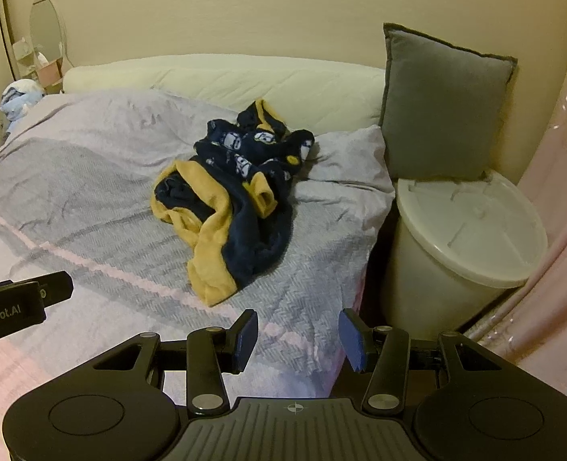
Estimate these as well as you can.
So how far away from us is the spot at column 150, row 351 in this picture?
Approximately 0.074 m.

Need depth of the spot at column 222, row 34 from the camera.
Depth: 0.820 m.

Is the spot at column 489, row 173 at a shallower depth than the spot at column 449, row 214?
Nope

camera to the spot at column 441, row 11 longer than camera to the spot at column 450, row 181?
Nope

